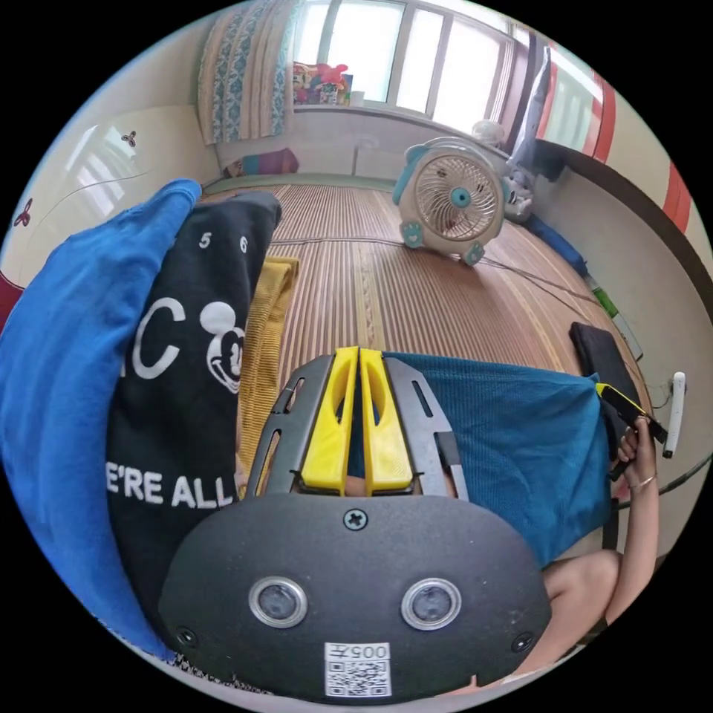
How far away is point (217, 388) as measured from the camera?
0.094 m

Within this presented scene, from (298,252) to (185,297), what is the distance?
0.458m

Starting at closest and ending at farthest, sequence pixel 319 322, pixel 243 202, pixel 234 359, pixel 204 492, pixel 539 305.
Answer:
pixel 204 492 < pixel 234 359 < pixel 243 202 < pixel 319 322 < pixel 539 305

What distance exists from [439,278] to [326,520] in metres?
0.546

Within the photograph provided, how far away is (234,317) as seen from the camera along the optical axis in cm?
11.2

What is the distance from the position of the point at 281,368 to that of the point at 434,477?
0.279 meters

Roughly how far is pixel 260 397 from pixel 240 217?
0.494 ft

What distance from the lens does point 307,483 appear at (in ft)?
0.202

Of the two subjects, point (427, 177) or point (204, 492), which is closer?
point (204, 492)

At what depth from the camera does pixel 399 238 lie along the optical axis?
1.901 ft

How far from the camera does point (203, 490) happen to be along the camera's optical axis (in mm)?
71

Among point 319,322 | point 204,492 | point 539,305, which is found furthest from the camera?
point 539,305

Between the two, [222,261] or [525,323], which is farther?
[525,323]

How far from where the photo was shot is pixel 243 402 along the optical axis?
0.155 metres

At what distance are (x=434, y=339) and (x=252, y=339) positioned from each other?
0.305m

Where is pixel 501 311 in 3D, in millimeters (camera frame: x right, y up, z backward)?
(365, 126, -454)

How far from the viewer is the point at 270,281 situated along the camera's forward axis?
0.186 meters

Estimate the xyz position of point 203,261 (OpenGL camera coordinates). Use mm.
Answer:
(-103, 66, -107)

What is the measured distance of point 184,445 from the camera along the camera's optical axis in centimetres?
7.4

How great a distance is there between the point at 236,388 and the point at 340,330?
254 mm

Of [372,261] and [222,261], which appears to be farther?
[372,261]

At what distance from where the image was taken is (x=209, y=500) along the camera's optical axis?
0.071 metres

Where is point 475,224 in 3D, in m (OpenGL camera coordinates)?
(0.337, 0.393, -0.473)
